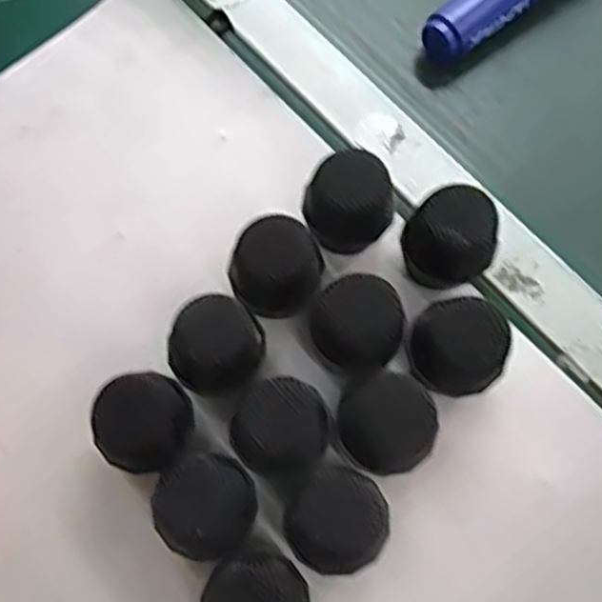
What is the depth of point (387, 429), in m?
0.353
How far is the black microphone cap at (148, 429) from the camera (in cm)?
36.8
